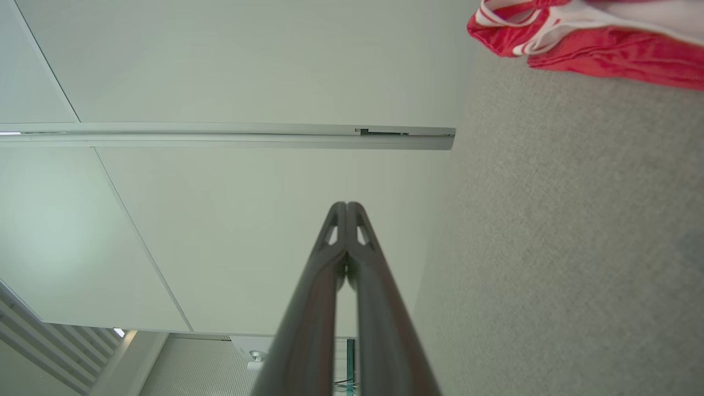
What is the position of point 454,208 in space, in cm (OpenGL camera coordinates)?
(14.0, -2.0, -36.2)

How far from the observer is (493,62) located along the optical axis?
0.27 m

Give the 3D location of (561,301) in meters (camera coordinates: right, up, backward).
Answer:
(0.136, -0.069, -0.168)

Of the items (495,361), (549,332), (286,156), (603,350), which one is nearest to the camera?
(603,350)

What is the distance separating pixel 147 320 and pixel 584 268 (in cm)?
159.9

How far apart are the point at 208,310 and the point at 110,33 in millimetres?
1063

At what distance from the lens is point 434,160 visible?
0.74 meters

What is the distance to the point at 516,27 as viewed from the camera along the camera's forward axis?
0.19m

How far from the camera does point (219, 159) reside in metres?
0.74

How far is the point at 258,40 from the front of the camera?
0.57m

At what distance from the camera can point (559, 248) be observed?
171 millimetres

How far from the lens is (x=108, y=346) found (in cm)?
218.6

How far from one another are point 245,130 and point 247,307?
81.9cm

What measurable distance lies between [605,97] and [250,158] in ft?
2.39

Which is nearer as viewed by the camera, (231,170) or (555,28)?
(555,28)

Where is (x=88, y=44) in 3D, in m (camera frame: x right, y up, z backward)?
(-0.594, 0.336, -0.581)

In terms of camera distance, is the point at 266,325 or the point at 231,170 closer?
the point at 231,170

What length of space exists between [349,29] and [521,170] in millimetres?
496

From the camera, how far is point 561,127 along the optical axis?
6.74 inches

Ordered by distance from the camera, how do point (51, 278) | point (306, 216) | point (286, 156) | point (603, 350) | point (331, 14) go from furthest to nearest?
point (51, 278)
point (306, 216)
point (286, 156)
point (331, 14)
point (603, 350)

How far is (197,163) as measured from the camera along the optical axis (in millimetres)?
750

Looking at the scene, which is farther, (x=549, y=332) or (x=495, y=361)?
(x=495, y=361)

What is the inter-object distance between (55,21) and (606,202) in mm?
968
